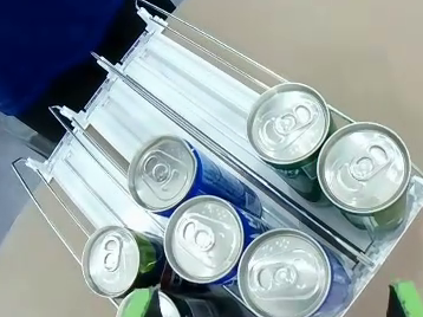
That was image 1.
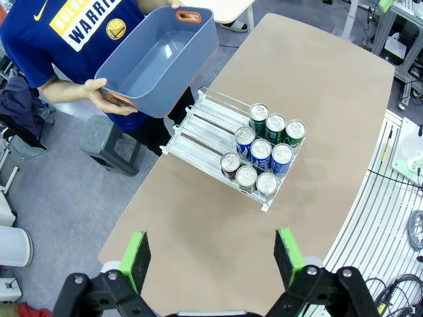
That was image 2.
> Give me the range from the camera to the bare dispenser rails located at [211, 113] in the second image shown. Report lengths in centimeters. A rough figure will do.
Approximately 77 centimetres.
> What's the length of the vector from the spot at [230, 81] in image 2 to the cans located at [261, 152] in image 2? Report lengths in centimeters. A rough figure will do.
Approximately 36 centimetres.
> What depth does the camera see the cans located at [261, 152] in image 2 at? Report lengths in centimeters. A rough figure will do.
Approximately 56 centimetres.
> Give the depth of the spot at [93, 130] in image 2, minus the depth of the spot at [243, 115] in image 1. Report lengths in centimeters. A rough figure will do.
104 centimetres.
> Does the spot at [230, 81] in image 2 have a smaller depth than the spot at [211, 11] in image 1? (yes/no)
No.
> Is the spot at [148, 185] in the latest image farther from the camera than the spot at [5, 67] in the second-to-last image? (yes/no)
Yes.
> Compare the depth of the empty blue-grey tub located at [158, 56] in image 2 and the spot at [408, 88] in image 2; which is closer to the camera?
The empty blue-grey tub located at [158, 56] in image 2.
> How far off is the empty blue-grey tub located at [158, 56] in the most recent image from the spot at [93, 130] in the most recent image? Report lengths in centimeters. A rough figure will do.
Approximately 110 centimetres.
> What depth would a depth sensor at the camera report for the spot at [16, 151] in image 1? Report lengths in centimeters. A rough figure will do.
Approximately 189 centimetres.
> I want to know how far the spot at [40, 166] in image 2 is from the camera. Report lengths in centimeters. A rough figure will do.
Approximately 199 centimetres.
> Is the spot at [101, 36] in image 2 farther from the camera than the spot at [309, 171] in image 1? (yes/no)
Yes.
